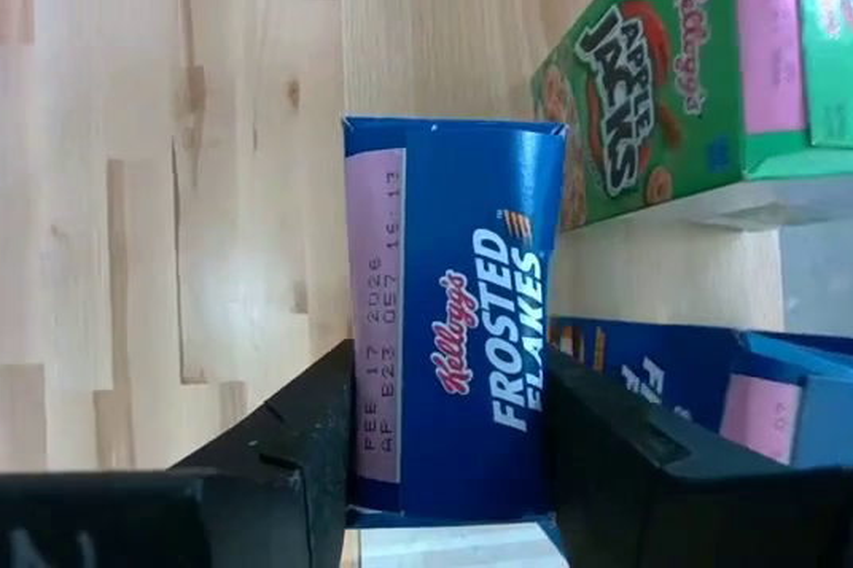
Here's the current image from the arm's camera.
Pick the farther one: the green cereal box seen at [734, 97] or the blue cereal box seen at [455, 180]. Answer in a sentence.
Of the green cereal box seen at [734, 97] and the blue cereal box seen at [455, 180], the camera is farther from the green cereal box.
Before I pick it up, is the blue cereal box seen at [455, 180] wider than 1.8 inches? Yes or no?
No
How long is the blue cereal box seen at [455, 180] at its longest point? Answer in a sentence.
The physical length of the blue cereal box seen at [455, 180] comes to roughly 2.6 inches.
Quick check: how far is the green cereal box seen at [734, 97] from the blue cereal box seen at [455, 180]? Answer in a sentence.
The estimated distance from the blue cereal box seen at [455, 180] to the green cereal box seen at [734, 97] is 2.7 inches.
